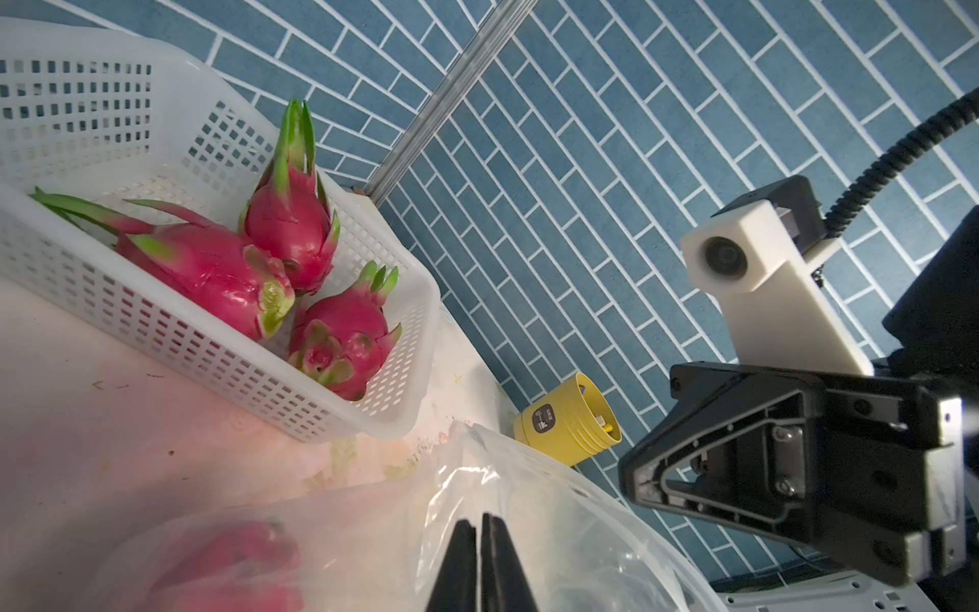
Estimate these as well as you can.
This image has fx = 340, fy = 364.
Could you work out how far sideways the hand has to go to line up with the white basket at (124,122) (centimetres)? 31.9 centimetres to the left
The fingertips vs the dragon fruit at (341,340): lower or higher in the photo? lower
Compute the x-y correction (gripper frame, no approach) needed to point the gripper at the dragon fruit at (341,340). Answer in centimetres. 11.8 centimetres to the left, then 5.5 centimetres down
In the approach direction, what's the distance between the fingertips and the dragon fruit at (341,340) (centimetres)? around 19.7 centimetres
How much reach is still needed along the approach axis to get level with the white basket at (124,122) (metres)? around 0.293 metres
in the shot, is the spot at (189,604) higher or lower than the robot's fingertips lower
